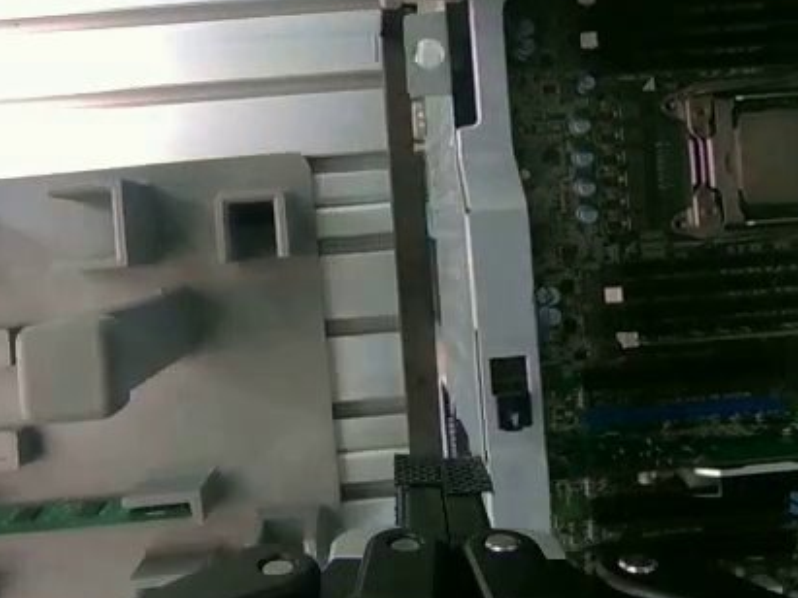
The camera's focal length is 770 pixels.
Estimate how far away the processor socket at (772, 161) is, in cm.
35.8
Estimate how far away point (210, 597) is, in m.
0.097
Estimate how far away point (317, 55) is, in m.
0.377
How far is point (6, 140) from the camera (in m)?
0.373
